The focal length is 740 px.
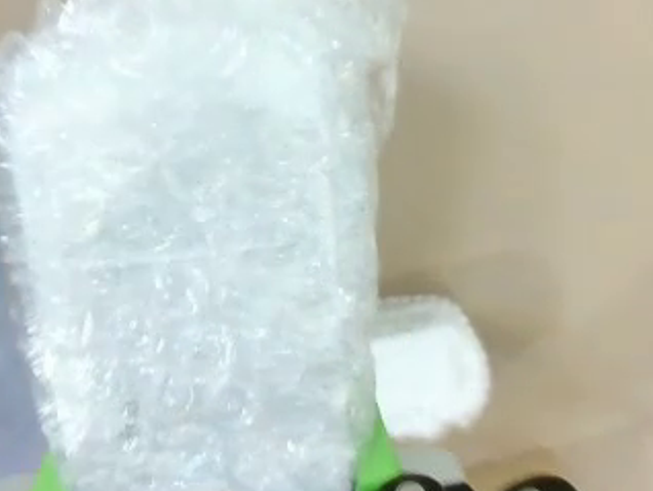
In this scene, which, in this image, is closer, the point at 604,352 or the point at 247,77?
the point at 247,77

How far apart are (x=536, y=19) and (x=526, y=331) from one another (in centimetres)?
21.8

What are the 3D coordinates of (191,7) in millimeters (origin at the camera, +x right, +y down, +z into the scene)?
(-17, -31, 93)

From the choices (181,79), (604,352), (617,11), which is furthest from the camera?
(604,352)

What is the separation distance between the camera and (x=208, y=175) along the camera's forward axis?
9.8cm

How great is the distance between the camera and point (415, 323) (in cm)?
46.0

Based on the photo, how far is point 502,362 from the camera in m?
0.537

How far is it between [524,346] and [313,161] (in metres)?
0.465

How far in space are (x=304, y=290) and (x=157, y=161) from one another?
0.027 metres

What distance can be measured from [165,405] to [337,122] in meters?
0.048

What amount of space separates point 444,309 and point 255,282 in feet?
1.279

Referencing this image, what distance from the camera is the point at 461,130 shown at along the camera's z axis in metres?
0.477

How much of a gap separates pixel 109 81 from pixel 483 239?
0.432 m

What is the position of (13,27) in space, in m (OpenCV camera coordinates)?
(-0.206, -0.145, 0.452)

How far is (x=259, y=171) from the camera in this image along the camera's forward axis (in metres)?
0.099

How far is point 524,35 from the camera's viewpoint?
0.454m

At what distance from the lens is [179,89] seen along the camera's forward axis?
9.5cm

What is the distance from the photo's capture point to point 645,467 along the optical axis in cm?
57.4

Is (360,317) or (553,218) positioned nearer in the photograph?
(360,317)

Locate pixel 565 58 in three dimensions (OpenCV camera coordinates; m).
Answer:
(0.158, -0.118, 0.459)

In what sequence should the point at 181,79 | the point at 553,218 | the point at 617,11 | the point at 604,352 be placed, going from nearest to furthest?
the point at 181,79, the point at 617,11, the point at 553,218, the point at 604,352

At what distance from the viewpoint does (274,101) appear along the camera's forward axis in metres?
0.097
